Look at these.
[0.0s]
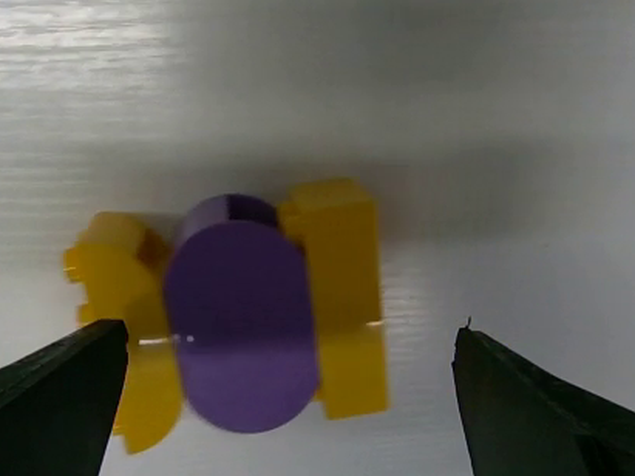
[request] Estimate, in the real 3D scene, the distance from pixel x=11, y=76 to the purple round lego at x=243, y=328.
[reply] 9.2 cm
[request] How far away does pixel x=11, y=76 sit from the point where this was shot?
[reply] 16.4 cm
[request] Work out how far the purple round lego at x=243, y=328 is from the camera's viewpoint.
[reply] 16.0 cm
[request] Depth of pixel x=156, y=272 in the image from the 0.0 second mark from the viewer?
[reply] 15.8 cm
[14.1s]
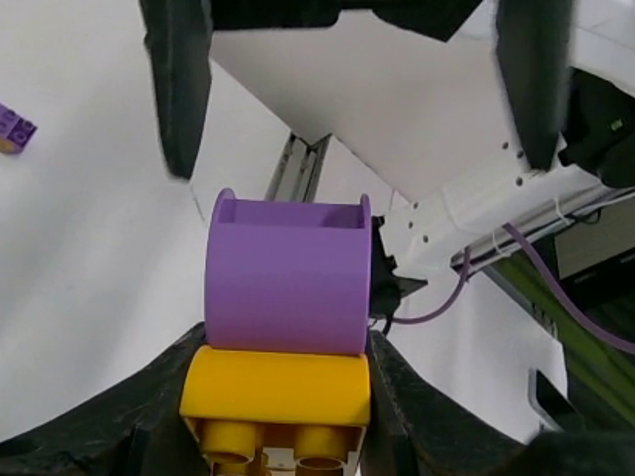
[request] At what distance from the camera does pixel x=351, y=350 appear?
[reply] 11.3 cm
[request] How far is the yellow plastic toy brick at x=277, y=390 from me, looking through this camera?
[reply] 10.2 cm
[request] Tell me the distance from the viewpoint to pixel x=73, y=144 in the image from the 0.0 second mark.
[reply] 17.1 cm
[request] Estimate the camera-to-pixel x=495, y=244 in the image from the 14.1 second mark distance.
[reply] 90.8 cm
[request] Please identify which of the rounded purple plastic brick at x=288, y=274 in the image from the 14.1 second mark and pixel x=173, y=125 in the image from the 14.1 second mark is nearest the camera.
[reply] the rounded purple plastic brick at x=288, y=274 in the image from the 14.1 second mark
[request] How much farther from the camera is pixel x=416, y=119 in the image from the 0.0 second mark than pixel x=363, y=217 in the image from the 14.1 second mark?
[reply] 5.9 cm
